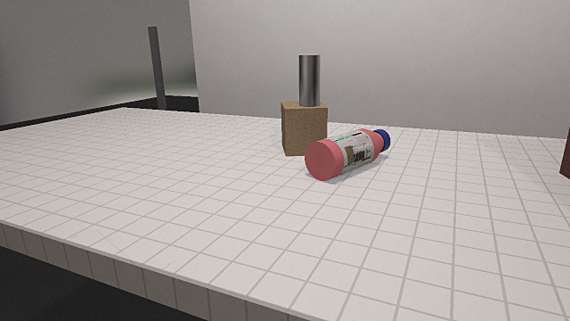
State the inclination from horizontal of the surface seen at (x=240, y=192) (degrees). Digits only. 0
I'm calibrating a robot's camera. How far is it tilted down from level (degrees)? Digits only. 18
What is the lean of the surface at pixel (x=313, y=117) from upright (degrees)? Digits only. 0
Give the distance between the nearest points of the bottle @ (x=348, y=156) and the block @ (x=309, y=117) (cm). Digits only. 3.4
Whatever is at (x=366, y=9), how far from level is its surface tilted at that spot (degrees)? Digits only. 90
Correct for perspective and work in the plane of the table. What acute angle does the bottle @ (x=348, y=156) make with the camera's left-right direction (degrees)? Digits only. 44
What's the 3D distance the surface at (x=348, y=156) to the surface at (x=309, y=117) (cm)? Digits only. 10.4
